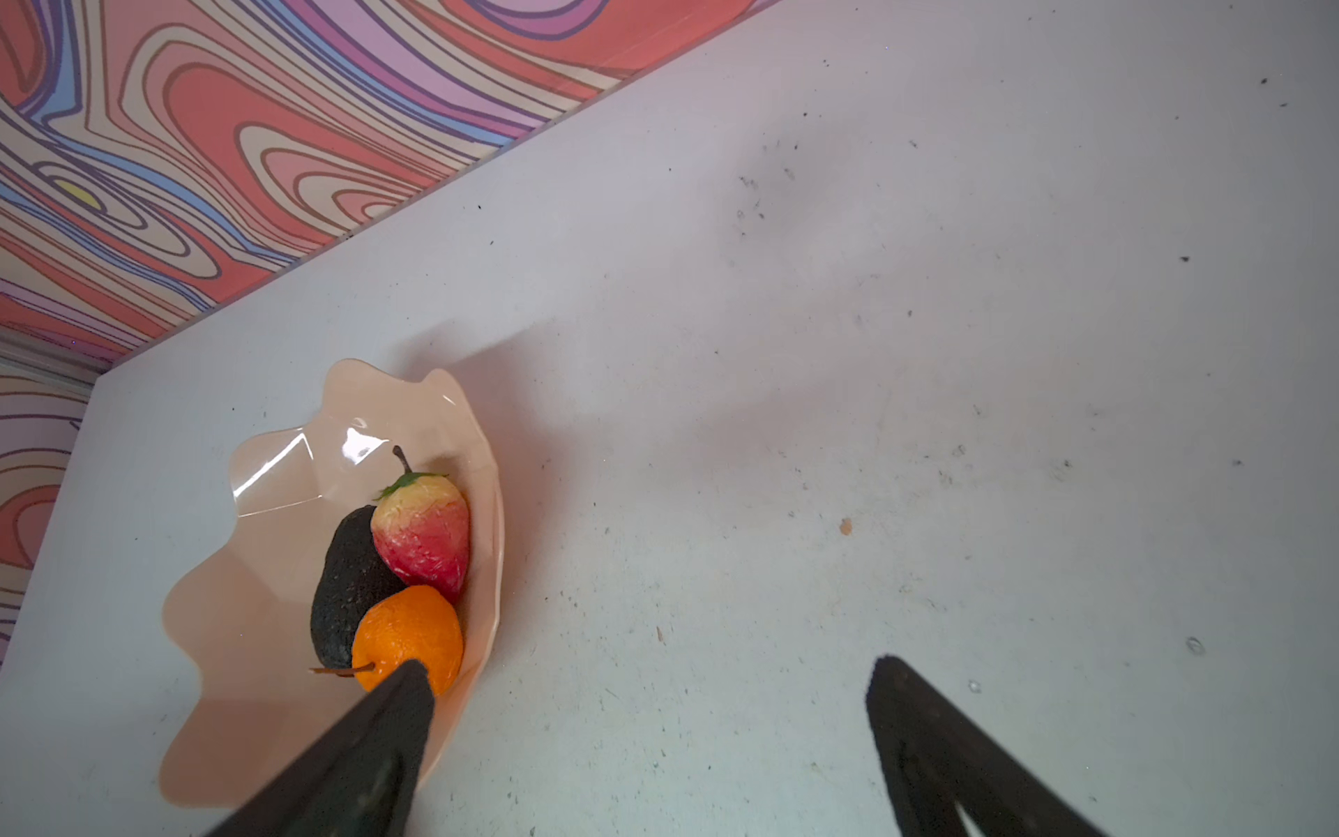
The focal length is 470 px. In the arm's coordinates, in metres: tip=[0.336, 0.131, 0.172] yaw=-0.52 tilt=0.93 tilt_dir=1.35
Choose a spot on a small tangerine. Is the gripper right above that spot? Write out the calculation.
Small tangerine: pixel (410, 637)
Where the gripper would land: (758, 651)
Offset right in the picture: about -0.161 m
Offset up in the picture: about 0.008 m
Picture right, in the arm's axes = (cos(yaw), sin(yaw)) = (cos(-0.52), sin(-0.52)) = (0.868, -0.497)
Picture up, in the arm's axes = (-sin(yaw), cos(yaw)) = (0.497, 0.868)
Move = offset right * picture right + offset up * picture up = -0.161 * (0.868, -0.497) + 0.008 * (0.497, 0.868) = (-0.136, 0.087) m
Target = tip + move = (0.336, 0.131) + (-0.136, 0.087) = (0.200, 0.218) m
Distance to move = sqrt((-0.136)^2 + 0.087^2) = 0.161 m
Lined up (within 0.02 m)? 0.161 >= 0.02, so no
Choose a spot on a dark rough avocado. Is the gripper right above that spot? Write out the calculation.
Dark rough avocado: pixel (347, 579)
Where the gripper would land: (758, 651)
Offset right in the picture: about -0.223 m
Offset up in the picture: about 0.037 m
Picture right, in the arm's axes = (cos(yaw), sin(yaw)) = (cos(-0.52), sin(-0.52)) = (0.868, -0.497)
Picture up, in the arm's axes = (-sin(yaw), cos(yaw)) = (0.497, 0.868)
Move = offset right * picture right + offset up * picture up = -0.223 * (0.868, -0.497) + 0.037 * (0.497, 0.868) = (-0.175, 0.143) m
Target = tip + move = (0.336, 0.131) + (-0.175, 0.143) = (0.161, 0.274) m
Distance to move = sqrt((-0.175)^2 + 0.143^2) = 0.226 m
Lined up (within 0.02 m)? 0.226 >= 0.02, so no
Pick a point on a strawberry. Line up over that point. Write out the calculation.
Strawberry: pixel (424, 536)
Where the gripper would land: (758, 651)
Offset right in the picture: about -0.169 m
Offset up in the picture: about 0.056 m
Picture right, in the arm's axes = (cos(yaw), sin(yaw)) = (cos(-0.52), sin(-0.52)) = (0.868, -0.497)
Picture up, in the arm's axes = (-sin(yaw), cos(yaw)) = (0.497, 0.868)
Move = offset right * picture right + offset up * picture up = -0.169 * (0.868, -0.497) + 0.056 * (0.497, 0.868) = (-0.119, 0.133) m
Target = tip + move = (0.336, 0.131) + (-0.119, 0.133) = (0.217, 0.264) m
Distance to move = sqrt((-0.119)^2 + 0.133^2) = 0.178 m
Lined up before moving (within 0.02 m)? 0.178 >= 0.02, so no
